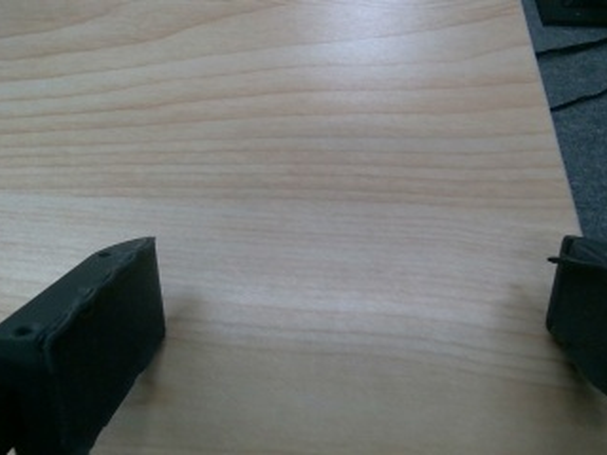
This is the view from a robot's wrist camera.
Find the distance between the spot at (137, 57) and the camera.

About 142 millimetres.

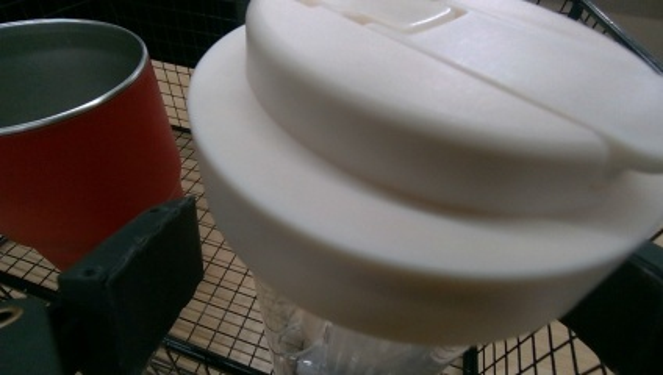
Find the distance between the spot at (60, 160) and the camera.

About 114 millimetres.

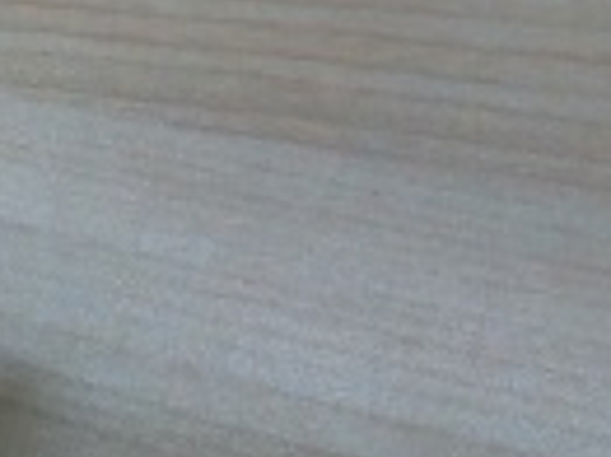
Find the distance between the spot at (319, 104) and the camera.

About 112 millimetres.

